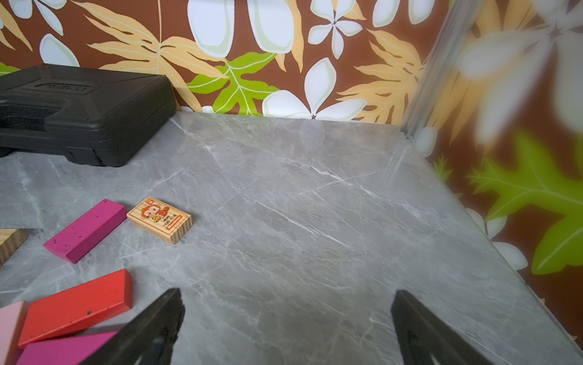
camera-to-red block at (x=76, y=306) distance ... 158 millimeters
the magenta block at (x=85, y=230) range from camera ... 202 millimeters
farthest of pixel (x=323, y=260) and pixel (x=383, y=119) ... pixel (x=383, y=119)
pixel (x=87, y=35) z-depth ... 374 millimeters
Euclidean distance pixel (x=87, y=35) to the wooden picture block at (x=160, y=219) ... 398 millimeters
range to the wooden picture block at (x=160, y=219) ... 219 millimeters
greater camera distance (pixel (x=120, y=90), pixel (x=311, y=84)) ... pixel (x=311, y=84)
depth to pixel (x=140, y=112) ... 312 millimeters
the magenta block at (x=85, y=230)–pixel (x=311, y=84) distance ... 417 millimeters
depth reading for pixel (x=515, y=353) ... 177 millimeters
